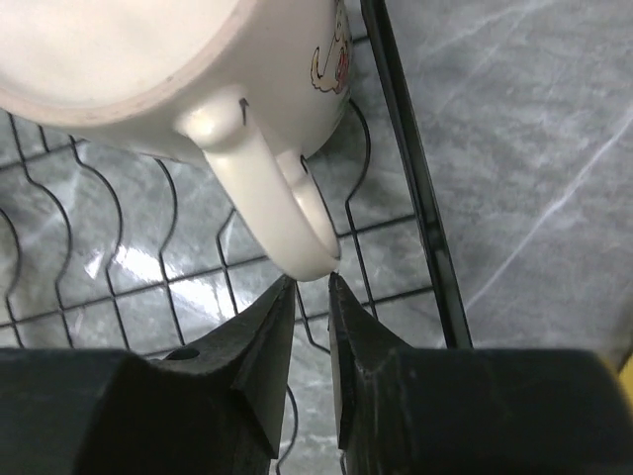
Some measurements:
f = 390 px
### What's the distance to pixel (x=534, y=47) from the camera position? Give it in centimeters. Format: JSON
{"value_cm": 19.4}

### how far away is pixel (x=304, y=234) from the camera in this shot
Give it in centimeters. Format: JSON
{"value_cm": 10.6}

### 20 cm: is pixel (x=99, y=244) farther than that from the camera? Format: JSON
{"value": true}

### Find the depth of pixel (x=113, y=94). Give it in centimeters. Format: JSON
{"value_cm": 8.6}

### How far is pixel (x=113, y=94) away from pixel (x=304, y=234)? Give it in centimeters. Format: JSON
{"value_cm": 5.6}

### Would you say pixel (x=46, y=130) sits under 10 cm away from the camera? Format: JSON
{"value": false}

